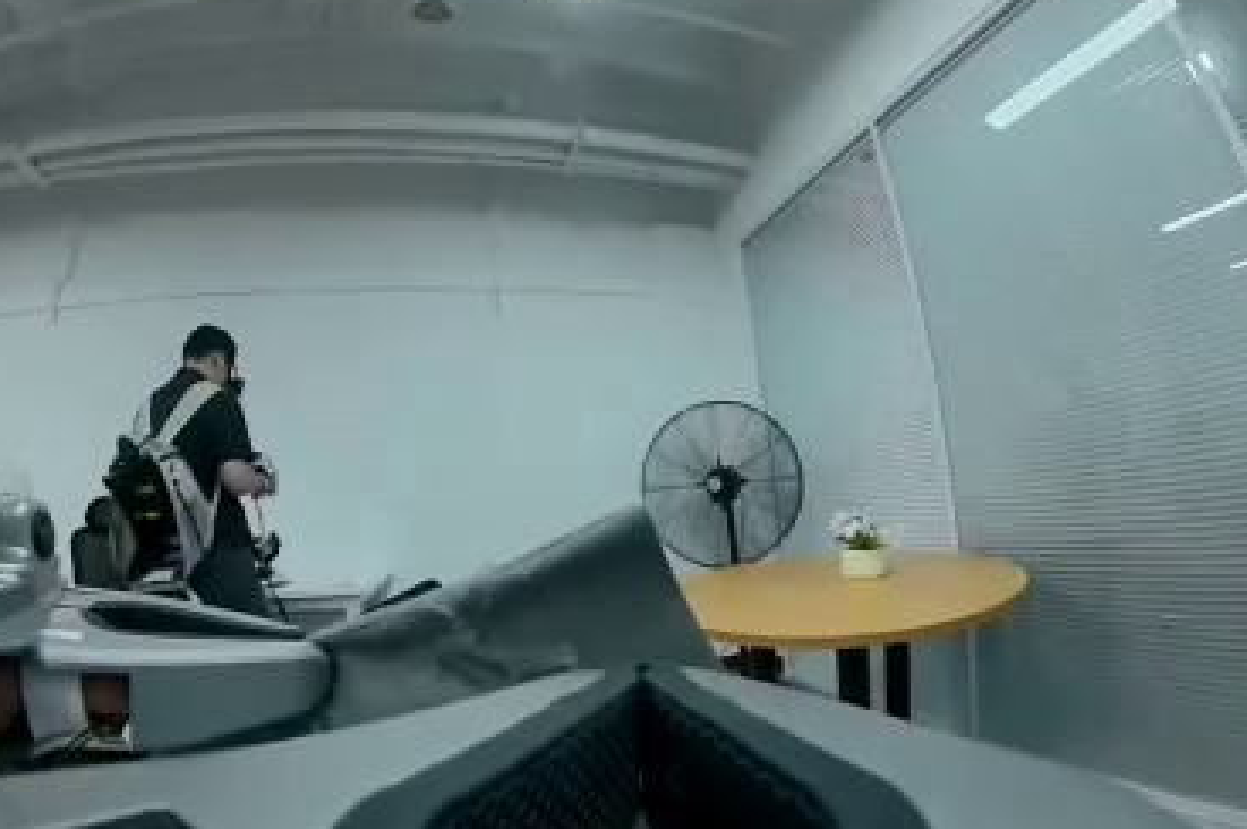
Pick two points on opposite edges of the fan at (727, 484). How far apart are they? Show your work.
True span: about 75.2 cm
Edges: (643, 484), (800, 484)
Apparent span = 800 - 643 = 157 px
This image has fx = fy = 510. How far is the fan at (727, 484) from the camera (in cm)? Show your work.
Depth = focal length * true span / apparent span = 510 * 75.2 / 157 = 244.3 cm
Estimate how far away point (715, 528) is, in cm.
245.1
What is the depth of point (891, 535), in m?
1.320
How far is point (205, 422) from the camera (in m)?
1.292
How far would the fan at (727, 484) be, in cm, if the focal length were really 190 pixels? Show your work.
Depth = focal length * true span / apparent span = 190 * 75.2 / 157 = 91.0 cm
